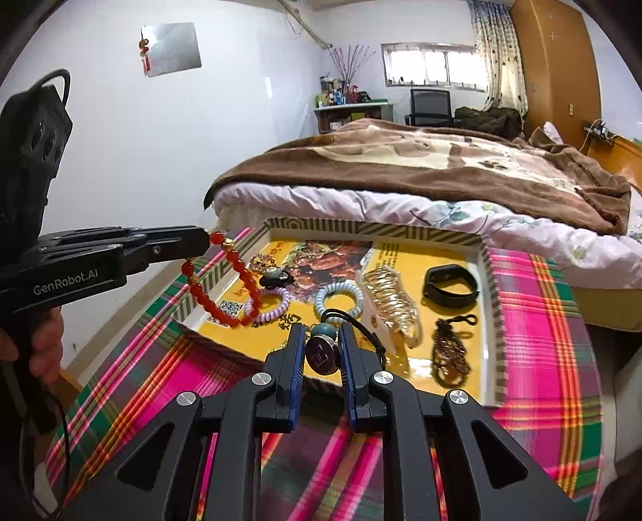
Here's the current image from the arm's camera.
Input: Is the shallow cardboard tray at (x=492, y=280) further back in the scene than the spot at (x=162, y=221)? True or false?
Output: False.
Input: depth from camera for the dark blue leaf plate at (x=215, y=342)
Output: Dark blue leaf plate not found.
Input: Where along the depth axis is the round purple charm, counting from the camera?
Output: 11.2 cm.
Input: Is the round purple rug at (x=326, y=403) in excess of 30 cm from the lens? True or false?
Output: No round purple rug in this image.
